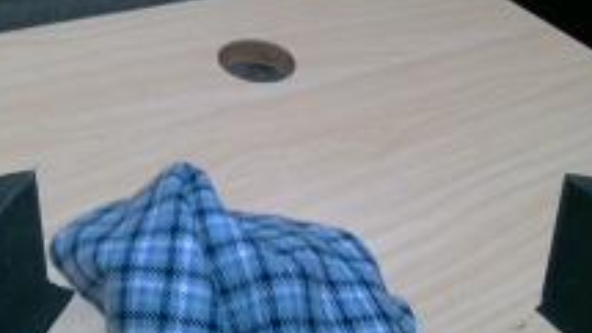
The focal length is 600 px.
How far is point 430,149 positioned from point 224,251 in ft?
0.743

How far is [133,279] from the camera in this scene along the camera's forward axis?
13.3cm

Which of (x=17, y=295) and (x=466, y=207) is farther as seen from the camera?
(x=466, y=207)

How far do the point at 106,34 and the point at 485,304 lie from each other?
0.276 metres

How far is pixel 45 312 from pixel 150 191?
7.0 centimetres

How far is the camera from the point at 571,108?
0.405m

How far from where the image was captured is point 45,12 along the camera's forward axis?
5.085 ft

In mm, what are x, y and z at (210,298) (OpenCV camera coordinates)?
(-19, 29, 131)

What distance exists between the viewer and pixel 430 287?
0.271m

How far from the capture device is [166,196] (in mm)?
151

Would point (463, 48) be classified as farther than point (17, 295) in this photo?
Yes

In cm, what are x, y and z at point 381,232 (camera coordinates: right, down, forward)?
(4.0, 3.2, 29.1)

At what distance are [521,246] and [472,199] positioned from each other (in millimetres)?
34

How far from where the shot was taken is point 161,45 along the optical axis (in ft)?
1.249

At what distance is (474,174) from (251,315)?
23.0 centimetres

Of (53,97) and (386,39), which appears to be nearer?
(53,97)

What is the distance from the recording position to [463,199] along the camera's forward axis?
1.046 feet

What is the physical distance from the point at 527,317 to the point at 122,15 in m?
0.307

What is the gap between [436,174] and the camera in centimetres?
33.0

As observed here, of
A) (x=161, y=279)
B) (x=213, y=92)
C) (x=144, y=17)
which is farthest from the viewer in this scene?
(x=144, y=17)

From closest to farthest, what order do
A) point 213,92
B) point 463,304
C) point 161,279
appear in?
point 161,279 → point 463,304 → point 213,92

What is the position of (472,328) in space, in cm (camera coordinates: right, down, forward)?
(7.4, 6.9, 25.8)

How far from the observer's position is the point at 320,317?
0.467 feet
